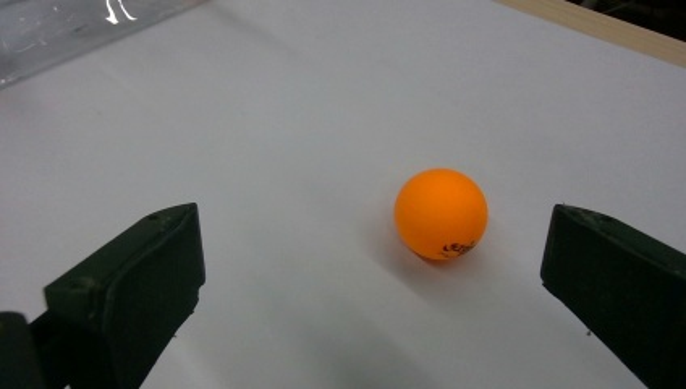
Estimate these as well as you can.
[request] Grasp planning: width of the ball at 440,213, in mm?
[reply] It measures about 38 millimetres.
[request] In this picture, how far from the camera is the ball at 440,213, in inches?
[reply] 5.4 inches or so.
